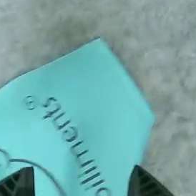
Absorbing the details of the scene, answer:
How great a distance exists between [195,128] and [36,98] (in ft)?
0.438

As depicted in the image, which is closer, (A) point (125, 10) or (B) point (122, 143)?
(B) point (122, 143)

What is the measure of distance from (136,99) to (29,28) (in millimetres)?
113

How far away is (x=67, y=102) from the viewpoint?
0.895 ft

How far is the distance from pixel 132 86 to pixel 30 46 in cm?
9.7

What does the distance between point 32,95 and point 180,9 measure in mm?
145

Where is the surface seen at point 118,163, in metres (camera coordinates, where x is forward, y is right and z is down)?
(0.263, 0.017, 0.053)

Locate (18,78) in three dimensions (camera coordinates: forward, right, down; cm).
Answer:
(28.0, -7.0, -1.8)

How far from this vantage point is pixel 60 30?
289 mm

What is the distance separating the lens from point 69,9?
0.959ft

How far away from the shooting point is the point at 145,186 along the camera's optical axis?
117 millimetres

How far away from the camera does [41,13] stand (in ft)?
0.957

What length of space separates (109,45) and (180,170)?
0.120m

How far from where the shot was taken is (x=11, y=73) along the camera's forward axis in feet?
0.924

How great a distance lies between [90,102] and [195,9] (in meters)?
0.118

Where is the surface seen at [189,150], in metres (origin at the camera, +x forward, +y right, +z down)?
(0.273, 0.074, 0.043)

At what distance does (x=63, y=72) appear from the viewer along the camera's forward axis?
0.278 metres

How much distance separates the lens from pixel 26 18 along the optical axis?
0.954 ft

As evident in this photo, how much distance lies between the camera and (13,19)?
290 millimetres
